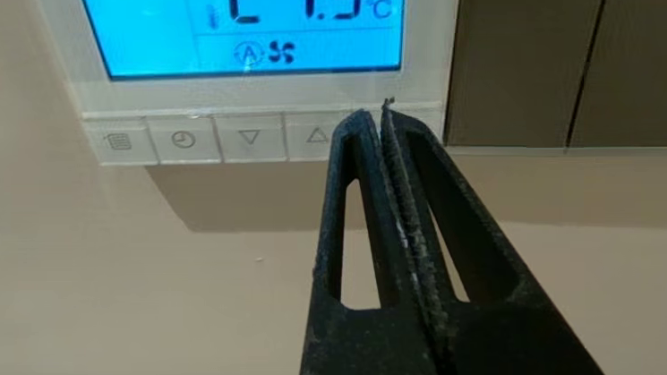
- measured depth of the spot at x=193, y=221: 17.1 centimetres
- lens-to-spot at x=140, y=324 distance: 20.6 centimetres
- the spot at x=653, y=244 distance from viewpoint: 18.1 centimetres
- the spot at x=7, y=164 camera range: 15.5 centimetres
- the spot at x=658, y=366 or the spot at x=175, y=86 farther away: The spot at x=658, y=366
- the spot at x=140, y=324 ↔ the spot at x=653, y=244 distance: 17.0 centimetres
